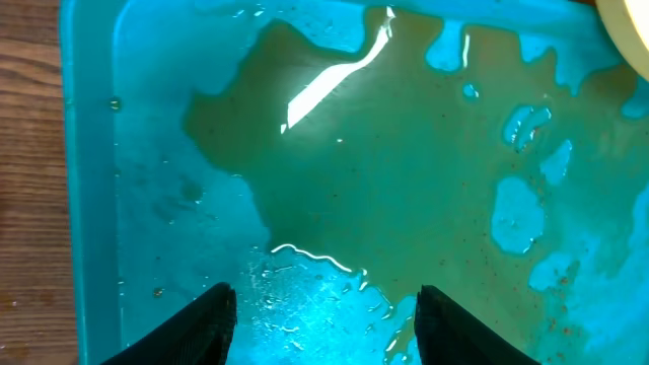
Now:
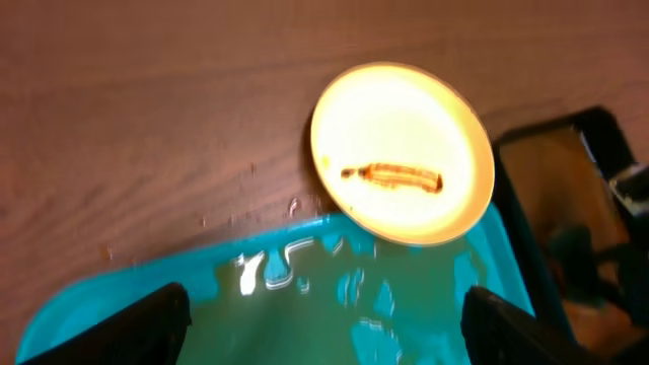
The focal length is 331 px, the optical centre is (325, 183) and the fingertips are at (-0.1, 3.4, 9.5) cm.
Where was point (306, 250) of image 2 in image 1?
[496, 44]
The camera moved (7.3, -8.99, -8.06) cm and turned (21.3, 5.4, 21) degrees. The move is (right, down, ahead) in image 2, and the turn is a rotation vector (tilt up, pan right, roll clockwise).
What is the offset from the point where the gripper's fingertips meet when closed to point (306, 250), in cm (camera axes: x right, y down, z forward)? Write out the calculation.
In image 1: (496, 44)
Lens distortion: small
Corrected for the turn = (496, 44) rotated by (-21.3, -5.4, -21) degrees = (412, 136)
Disparity in y = 136 - 250 = -114 px
Pixels from centre = 136 - 183 = -47 px
Depth = (focal length * move down - pixels from centre * move ahead) / disparity = (331 * (-8.99) - (-47) * (-8.06)) / (-114) = (-2975.69 - 378.82) / (-114) = -3354.51 / (-114) = 29.4 cm
Right of the camera = (x - centre x) * depth / focal length = (306 - 325) * 29.4 / 331 = -1.7 cm
Down from the camera = (y - centre y) * depth / focal length = (250 - 183) * 29.4 / 331 = 6.0 cm
From the fingertips = (right, down, depth) - fingertips = (-1.7, 6.0, 29.4) - (-0.1, 3.4, 9.5) = (-1.6, 2.6, 19.9) cm
Between the fingers? no
